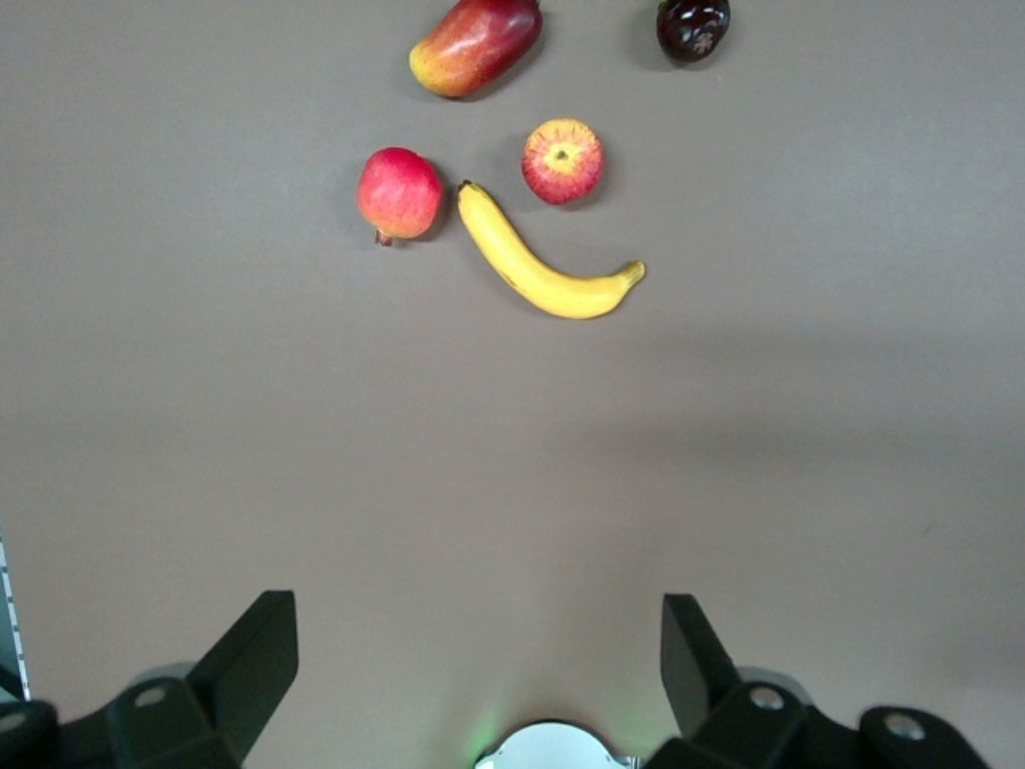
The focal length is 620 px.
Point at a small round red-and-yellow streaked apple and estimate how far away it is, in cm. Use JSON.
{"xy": [564, 156], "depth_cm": 53.4}
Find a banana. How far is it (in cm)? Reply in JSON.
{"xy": [564, 295], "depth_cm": 58.7}
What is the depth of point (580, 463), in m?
0.66
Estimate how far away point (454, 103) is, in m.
0.59
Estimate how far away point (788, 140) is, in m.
0.58
